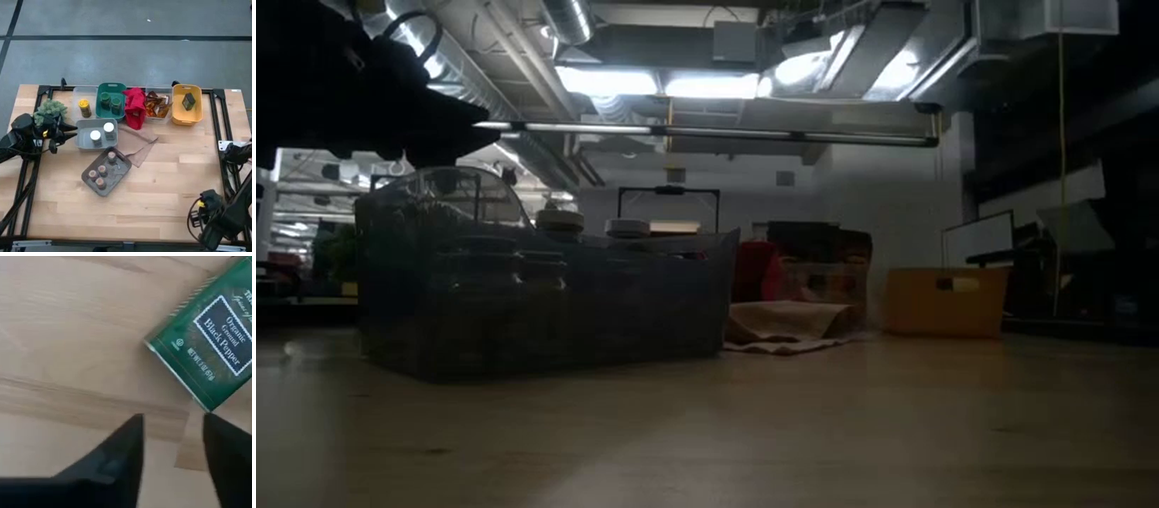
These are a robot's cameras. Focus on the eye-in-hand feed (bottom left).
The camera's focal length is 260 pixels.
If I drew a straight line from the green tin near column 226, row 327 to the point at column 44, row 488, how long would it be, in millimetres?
roughly 133mm
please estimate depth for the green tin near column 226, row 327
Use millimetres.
The green tin near column 226, row 327 sits about 141mm away.
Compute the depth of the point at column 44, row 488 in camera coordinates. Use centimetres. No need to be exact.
Around 4cm.
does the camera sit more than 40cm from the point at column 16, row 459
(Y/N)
N
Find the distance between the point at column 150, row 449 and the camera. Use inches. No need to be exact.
The depth is 8in.
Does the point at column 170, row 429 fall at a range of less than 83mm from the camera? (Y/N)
N
